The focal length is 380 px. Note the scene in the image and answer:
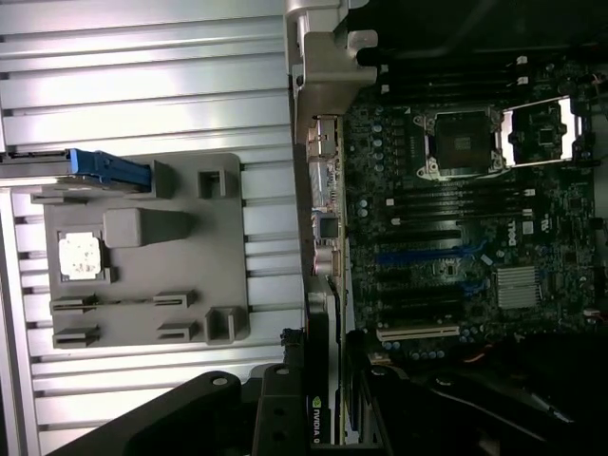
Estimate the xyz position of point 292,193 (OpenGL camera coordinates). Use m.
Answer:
(-0.012, 0.044, -0.415)

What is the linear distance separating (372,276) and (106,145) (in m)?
0.328

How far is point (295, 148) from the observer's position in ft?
1.298

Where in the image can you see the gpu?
(320,417)

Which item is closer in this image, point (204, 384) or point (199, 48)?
point (204, 384)

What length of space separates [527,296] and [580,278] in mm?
65

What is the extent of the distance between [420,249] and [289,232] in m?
0.143

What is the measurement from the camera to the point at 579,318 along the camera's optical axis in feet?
1.338

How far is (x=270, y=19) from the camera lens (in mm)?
406

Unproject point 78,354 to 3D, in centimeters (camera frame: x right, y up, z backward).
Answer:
(-25.8, -14.1, -42.6)

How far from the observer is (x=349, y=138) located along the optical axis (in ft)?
1.295

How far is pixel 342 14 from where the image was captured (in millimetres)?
247

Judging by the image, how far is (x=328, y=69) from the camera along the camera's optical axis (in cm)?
12.6

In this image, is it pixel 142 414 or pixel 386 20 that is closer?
pixel 142 414

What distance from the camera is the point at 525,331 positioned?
0.408 meters

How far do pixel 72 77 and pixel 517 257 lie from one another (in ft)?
1.734

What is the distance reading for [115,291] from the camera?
414mm

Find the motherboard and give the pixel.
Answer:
(457, 237)

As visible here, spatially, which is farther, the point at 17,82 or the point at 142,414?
the point at 17,82
